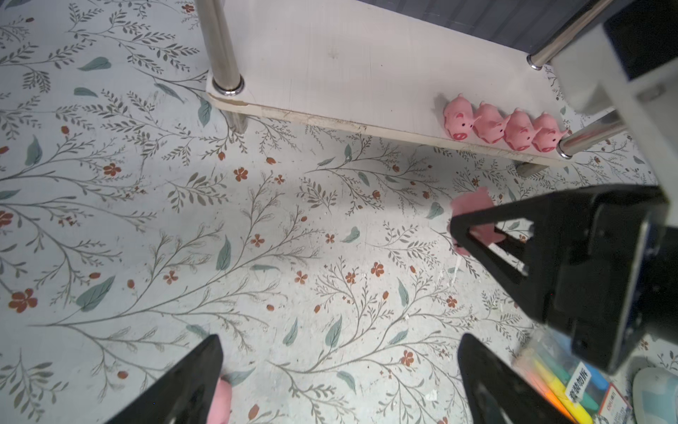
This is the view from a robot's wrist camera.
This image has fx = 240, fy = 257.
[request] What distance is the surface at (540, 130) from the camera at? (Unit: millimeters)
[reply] 323 millimeters
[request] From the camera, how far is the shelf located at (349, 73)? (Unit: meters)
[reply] 0.290 meters
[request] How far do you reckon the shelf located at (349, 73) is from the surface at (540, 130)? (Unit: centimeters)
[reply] 26.9 centimeters
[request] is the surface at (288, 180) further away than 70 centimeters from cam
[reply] no
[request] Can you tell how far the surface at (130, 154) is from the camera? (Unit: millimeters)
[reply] 261 millimeters
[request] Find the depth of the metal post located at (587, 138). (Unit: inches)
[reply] 12.7 inches
